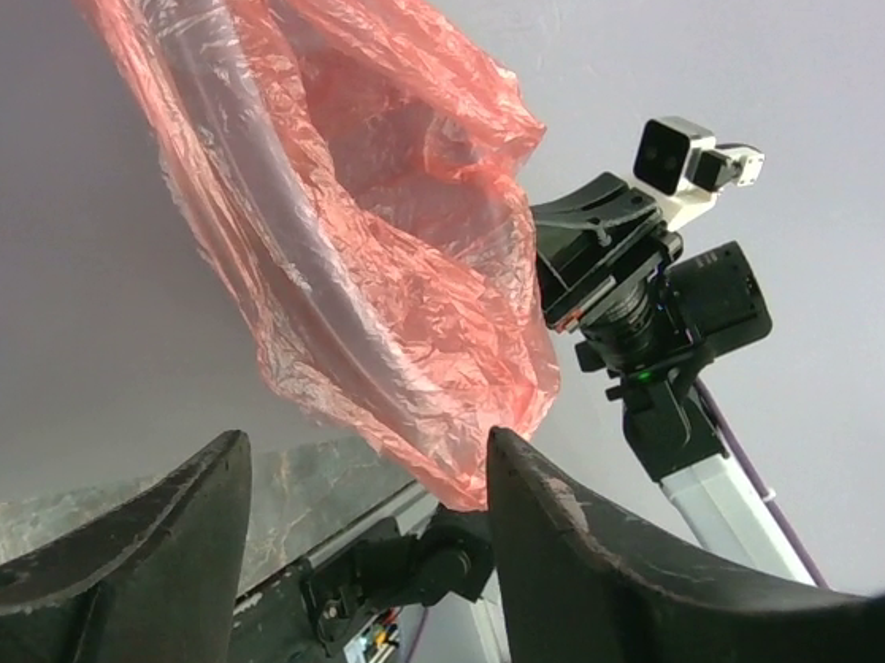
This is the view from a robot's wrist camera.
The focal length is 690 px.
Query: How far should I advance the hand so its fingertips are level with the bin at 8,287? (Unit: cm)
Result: 6.8
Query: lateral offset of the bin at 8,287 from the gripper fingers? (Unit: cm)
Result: left 10.9
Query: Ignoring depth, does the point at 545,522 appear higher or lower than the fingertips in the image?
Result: lower
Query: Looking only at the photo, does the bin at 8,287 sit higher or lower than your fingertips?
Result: higher
